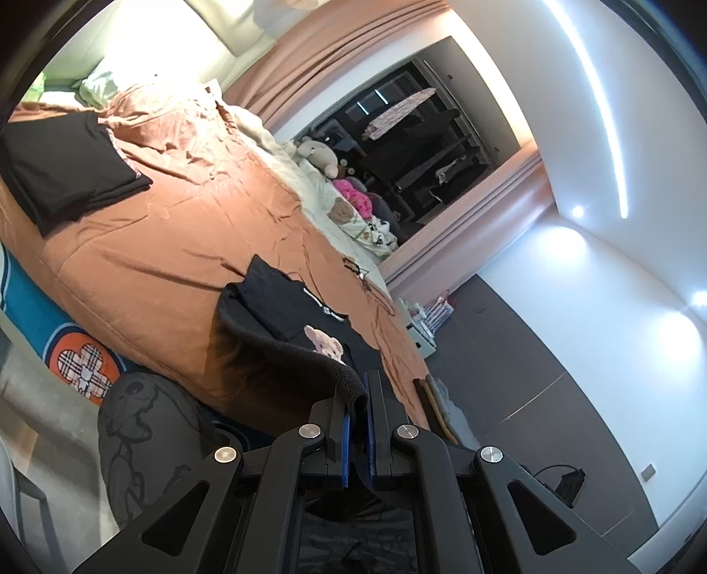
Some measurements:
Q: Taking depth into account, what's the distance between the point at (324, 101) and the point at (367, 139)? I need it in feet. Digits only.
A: 2.7
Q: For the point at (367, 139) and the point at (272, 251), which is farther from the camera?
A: point at (367, 139)
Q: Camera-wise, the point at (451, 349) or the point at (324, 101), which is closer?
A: point at (324, 101)
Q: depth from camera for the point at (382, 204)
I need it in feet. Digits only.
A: 6.8
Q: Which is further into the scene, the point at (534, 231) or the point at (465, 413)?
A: point at (534, 231)
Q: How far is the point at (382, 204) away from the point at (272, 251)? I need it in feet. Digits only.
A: 5.1
